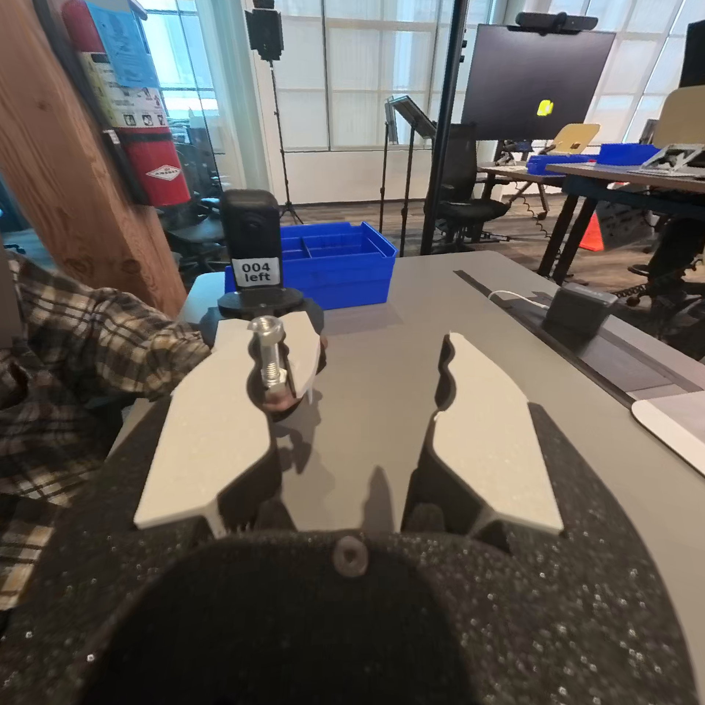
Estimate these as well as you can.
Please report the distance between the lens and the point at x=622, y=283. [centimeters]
243.0 centimeters.
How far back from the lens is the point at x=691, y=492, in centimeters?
27.0 centimeters.
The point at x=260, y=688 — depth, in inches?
1.4 inches.
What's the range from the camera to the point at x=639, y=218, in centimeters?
208.0 centimeters.
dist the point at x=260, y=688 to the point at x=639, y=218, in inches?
119.9 inches.
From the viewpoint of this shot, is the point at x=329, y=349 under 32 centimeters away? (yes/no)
No.
